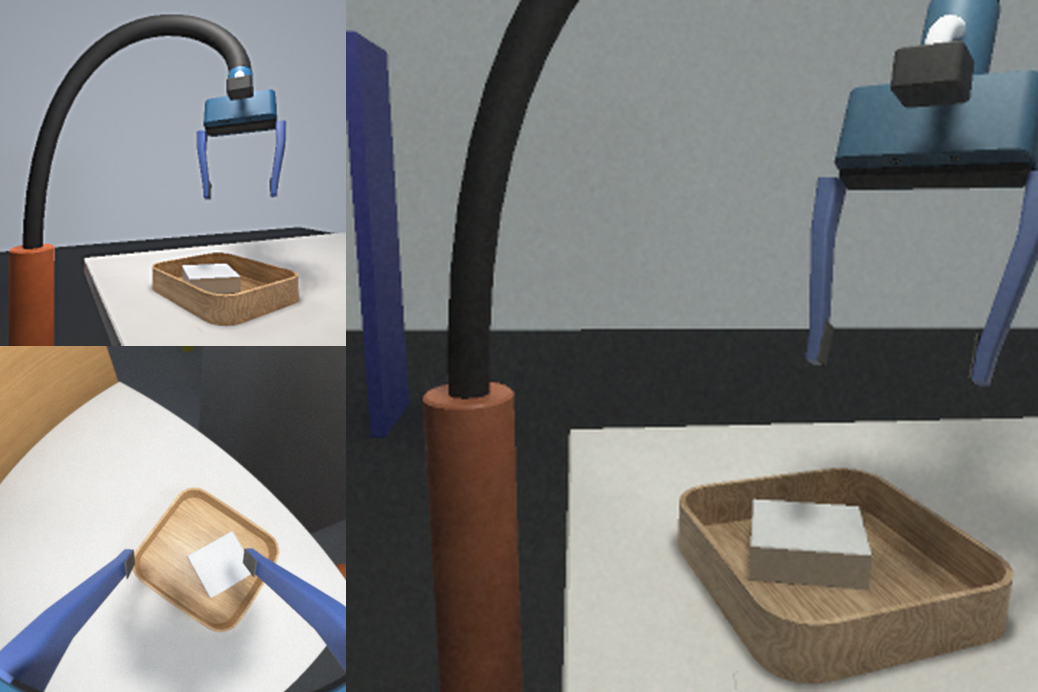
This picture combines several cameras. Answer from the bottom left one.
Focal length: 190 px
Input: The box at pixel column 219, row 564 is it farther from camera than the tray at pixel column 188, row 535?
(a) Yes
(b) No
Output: (b)
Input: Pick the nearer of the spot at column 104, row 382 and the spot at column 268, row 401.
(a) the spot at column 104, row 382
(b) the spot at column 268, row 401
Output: (a)
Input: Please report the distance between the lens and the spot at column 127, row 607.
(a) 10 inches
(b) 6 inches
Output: (a)
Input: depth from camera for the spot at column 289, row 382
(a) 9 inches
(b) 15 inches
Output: (b)
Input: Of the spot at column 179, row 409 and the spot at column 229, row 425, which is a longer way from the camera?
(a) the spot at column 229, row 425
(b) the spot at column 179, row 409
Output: (b)
